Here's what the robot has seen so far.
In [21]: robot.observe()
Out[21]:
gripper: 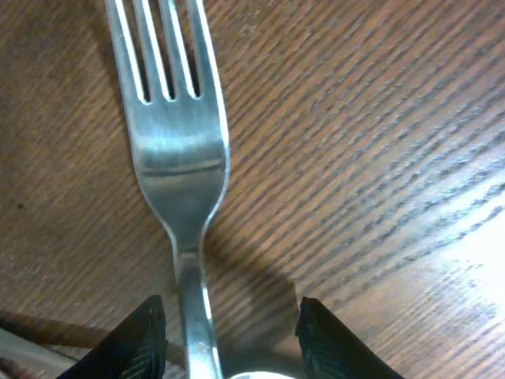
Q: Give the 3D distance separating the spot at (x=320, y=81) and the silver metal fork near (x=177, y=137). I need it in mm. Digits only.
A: 42
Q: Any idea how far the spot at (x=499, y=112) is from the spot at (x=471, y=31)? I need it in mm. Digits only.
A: 23
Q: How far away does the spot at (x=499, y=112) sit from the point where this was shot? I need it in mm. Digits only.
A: 95
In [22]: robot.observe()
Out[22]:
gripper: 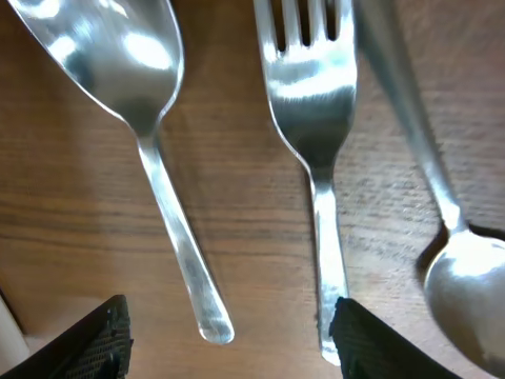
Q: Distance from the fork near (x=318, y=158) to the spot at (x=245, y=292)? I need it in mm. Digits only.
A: 78
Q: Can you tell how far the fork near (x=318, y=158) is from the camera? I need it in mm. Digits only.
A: 116
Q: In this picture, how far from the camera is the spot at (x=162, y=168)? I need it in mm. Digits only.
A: 125
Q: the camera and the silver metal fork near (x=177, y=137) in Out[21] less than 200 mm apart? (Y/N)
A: Y.
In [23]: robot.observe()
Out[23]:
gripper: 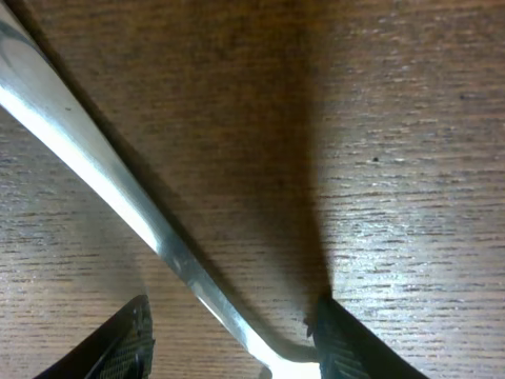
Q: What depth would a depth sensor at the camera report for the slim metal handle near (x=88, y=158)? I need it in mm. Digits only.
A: 75
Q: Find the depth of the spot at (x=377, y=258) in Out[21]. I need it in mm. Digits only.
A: 102
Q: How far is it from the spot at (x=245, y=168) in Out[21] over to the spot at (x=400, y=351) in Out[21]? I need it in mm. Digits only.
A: 73
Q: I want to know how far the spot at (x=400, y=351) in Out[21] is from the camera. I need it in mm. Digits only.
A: 106
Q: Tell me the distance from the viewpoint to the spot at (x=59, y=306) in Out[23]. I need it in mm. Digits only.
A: 97
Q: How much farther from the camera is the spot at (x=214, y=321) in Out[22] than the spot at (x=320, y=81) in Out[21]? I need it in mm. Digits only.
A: 79
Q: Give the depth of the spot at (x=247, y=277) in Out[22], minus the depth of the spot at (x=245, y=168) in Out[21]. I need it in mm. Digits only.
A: 56
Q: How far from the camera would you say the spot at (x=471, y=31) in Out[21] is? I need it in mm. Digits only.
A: 92
